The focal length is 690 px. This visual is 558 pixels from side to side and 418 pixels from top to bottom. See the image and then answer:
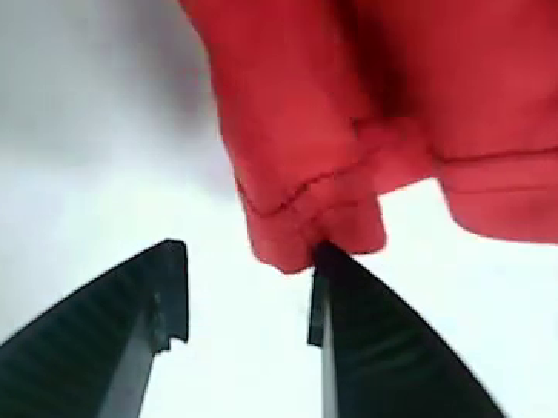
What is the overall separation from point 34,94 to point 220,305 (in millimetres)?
61

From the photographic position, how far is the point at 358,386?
94 mm

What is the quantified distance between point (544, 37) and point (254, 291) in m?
0.08

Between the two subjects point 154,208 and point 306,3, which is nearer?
point 306,3

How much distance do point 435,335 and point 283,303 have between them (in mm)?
55

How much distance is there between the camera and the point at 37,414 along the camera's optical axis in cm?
8.7

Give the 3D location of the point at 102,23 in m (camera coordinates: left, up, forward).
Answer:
(0.032, 0.033, 0.122)

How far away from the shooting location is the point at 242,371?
167 millimetres

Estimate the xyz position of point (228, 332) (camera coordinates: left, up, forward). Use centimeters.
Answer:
(1.2, -2.8, 16.1)

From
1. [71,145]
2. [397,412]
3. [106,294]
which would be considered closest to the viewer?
[397,412]

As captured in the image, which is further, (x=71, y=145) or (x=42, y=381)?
(x=71, y=145)

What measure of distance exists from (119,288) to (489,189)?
65mm

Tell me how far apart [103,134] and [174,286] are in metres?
0.03

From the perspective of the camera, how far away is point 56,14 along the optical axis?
0.12m

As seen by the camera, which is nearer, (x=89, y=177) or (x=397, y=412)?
(x=397, y=412)

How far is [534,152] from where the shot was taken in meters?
0.12

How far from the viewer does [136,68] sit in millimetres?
126

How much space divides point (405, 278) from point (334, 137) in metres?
0.04

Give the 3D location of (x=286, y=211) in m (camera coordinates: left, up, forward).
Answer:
(-0.001, 0.000, 0.131)

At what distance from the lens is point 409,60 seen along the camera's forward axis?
0.382 ft

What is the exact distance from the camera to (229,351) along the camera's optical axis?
0.16m

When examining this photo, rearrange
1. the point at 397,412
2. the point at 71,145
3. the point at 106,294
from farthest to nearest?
the point at 71,145 → the point at 106,294 → the point at 397,412

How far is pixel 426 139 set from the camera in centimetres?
12.5
